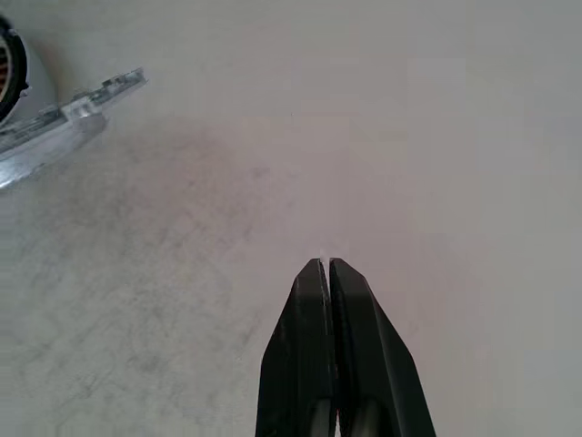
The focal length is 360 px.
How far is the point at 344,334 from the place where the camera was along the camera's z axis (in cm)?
7.3

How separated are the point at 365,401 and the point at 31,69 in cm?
20.2

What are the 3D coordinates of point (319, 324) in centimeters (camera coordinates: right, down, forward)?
(0.6, 2.2, 7.5)

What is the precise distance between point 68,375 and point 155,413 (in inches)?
1.68

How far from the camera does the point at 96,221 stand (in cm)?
18.6

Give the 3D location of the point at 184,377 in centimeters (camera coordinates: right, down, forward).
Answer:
(-4.9, 7.6, 16.9)

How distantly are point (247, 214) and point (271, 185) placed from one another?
0.92 inches

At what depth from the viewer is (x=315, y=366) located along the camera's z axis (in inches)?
2.58

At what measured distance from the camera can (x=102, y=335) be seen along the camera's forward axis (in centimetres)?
16.8

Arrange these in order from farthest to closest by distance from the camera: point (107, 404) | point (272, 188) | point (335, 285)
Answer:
point (272, 188) > point (107, 404) > point (335, 285)

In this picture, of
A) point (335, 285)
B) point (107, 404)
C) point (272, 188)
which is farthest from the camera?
point (272, 188)

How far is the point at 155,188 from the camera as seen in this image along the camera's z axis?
19.9 cm

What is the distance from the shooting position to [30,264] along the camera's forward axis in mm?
172

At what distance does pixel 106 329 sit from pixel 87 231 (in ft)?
0.165

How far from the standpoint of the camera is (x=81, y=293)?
173 mm

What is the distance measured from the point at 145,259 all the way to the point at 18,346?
65 mm

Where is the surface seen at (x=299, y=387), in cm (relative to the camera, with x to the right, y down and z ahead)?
(0.2, 3.0, 6.3)

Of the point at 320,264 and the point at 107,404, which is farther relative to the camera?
the point at 107,404

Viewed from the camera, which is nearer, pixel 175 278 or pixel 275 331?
pixel 275 331

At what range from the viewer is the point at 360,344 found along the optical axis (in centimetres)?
7.0

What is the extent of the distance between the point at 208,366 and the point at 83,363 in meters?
0.057

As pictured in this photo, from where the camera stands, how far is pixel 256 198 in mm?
209
